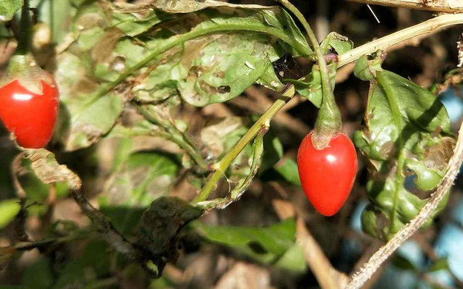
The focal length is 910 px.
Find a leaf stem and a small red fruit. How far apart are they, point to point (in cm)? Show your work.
Leaf stem: pixel (242, 143), depth: about 17.5 cm
Small red fruit: pixel (327, 172), depth: about 16.7 cm
Offset in the image plane: about 1.6 cm
Depth offset = 17.5 - 16.7 = 0.8 cm
Total distance = sqrt(offset in the image plane^2 + depth offset^2) = sqrt(1.6^2 + 0.8^2) = 1.8 cm
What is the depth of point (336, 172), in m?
0.17
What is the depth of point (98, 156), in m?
0.24
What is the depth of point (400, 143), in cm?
18.3
